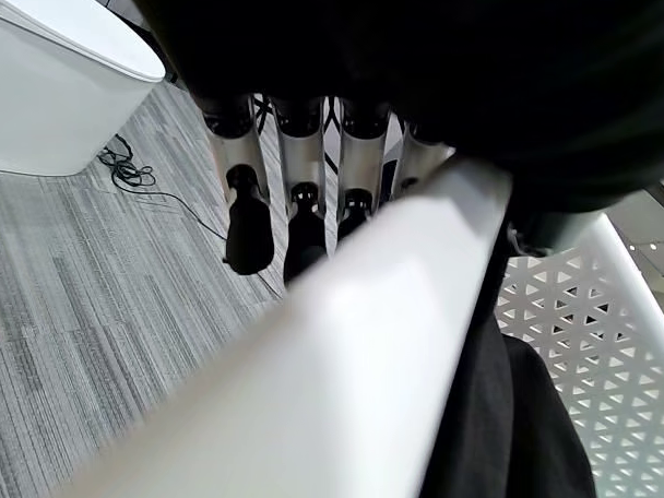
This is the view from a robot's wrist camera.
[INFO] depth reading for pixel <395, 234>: 6.6 cm.
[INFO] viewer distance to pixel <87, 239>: 82.4 cm.
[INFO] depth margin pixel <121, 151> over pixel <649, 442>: 85.0 cm.
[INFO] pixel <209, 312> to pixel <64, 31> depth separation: 26.6 cm.
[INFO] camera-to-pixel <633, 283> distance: 15.4 cm.
